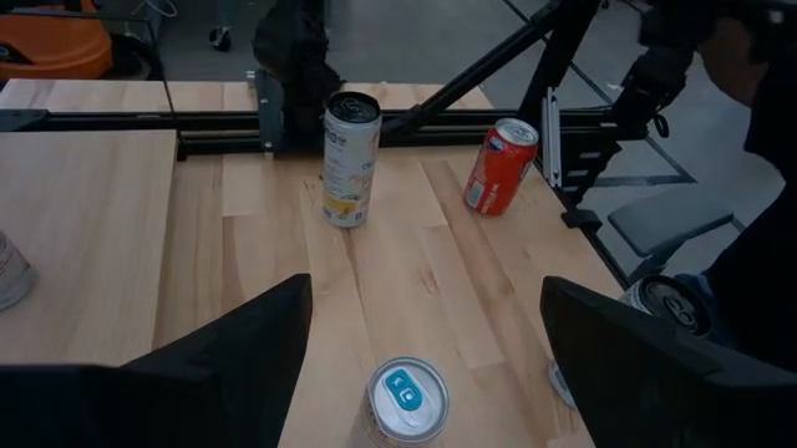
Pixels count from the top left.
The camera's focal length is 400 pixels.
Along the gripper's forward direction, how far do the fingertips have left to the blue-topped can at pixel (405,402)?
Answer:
9.5 cm.
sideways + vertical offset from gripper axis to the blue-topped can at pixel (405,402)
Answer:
0.8 cm left / 12.6 cm down.
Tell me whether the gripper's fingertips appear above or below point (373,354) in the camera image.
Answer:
Above.
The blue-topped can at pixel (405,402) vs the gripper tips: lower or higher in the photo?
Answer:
Lower.
